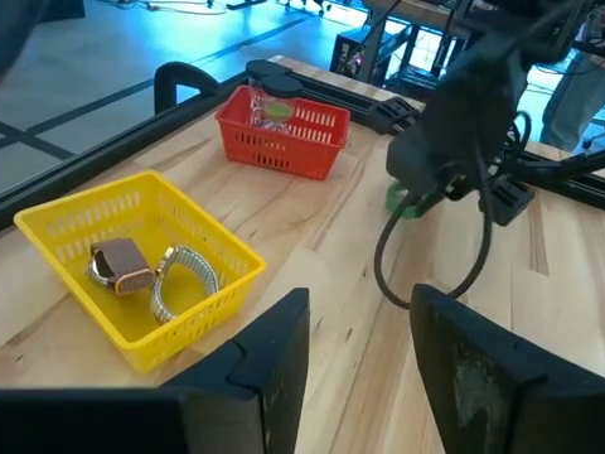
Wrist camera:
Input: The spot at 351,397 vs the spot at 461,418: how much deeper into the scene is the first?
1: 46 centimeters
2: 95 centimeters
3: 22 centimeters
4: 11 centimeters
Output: 3
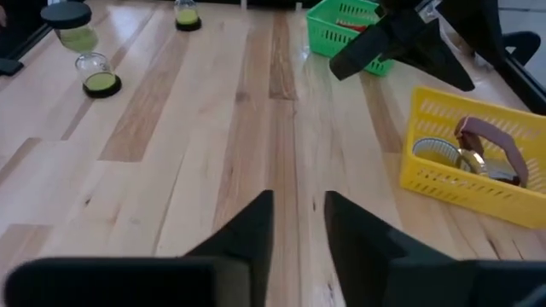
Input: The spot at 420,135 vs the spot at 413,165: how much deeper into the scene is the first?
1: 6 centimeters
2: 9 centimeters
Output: 2
